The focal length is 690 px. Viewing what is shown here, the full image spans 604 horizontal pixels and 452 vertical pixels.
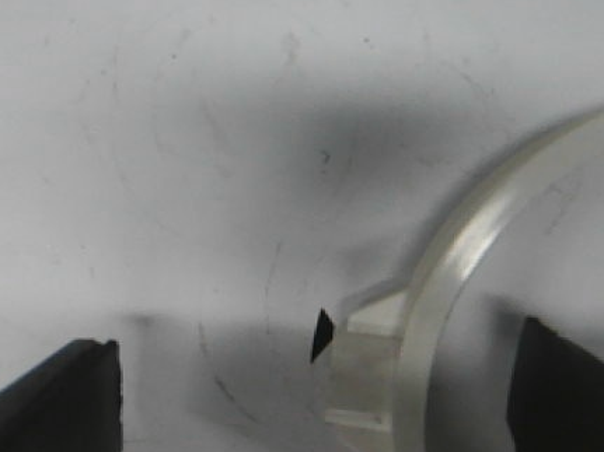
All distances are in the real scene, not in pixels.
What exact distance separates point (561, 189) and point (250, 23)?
69 millimetres

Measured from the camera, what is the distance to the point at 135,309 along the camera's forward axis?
0.138 metres

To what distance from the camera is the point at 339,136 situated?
135 mm

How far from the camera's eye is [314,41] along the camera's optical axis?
13.5 centimetres

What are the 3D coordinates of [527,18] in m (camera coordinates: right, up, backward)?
(0.044, 0.040, -0.133)

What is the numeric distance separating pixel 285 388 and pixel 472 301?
0.041 meters

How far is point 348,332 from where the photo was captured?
12.7 centimetres

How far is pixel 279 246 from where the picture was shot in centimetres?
13.7

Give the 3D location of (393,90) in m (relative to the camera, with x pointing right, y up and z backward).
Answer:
(0.018, 0.027, -0.135)

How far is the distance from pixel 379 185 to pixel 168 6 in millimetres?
54

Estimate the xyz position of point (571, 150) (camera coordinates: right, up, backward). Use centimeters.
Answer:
(4.9, 1.4, -12.5)

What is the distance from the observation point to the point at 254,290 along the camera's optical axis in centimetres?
13.7

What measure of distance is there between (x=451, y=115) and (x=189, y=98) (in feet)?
0.170

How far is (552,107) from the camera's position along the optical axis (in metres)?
0.133

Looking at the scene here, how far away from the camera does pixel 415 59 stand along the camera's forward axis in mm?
134

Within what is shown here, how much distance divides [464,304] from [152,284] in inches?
2.46

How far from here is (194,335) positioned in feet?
0.453

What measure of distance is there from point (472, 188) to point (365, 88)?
29 mm
